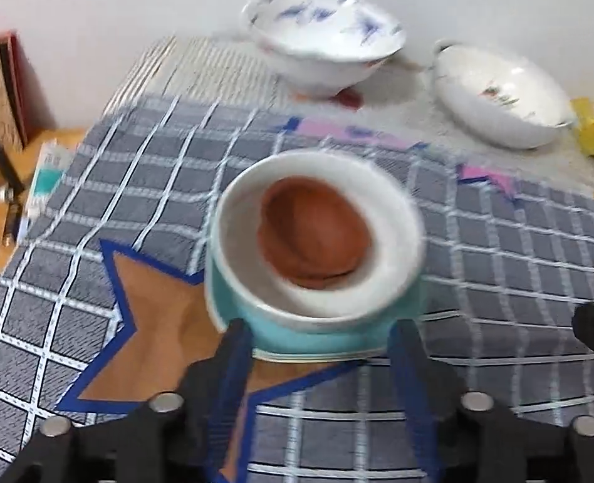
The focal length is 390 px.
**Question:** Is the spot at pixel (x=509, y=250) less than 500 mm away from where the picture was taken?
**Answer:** yes

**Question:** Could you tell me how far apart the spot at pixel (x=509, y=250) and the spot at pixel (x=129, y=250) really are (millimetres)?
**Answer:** ~322 mm

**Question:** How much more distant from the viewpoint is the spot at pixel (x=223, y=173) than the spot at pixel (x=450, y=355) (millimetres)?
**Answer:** ~64 mm

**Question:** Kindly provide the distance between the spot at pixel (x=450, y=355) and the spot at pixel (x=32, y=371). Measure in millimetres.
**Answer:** ~286 mm

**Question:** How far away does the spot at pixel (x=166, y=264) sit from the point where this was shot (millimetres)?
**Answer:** ~257 mm

